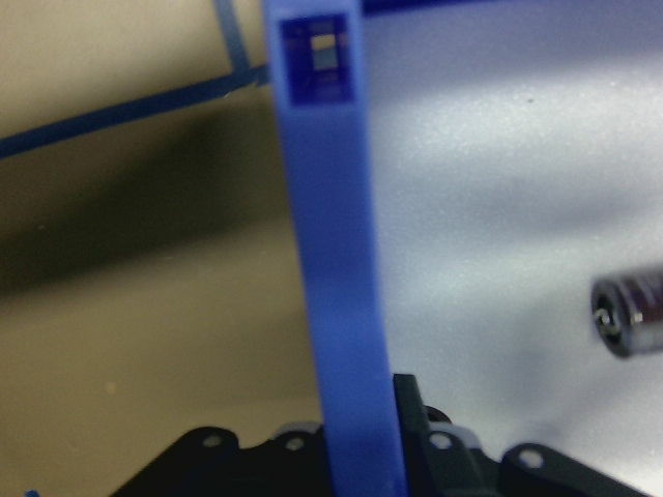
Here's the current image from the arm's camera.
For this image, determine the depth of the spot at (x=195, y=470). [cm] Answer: About 10.2 cm
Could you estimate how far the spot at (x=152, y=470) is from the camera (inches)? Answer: About 4.0 in
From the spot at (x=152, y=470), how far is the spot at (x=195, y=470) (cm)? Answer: About 0.9 cm
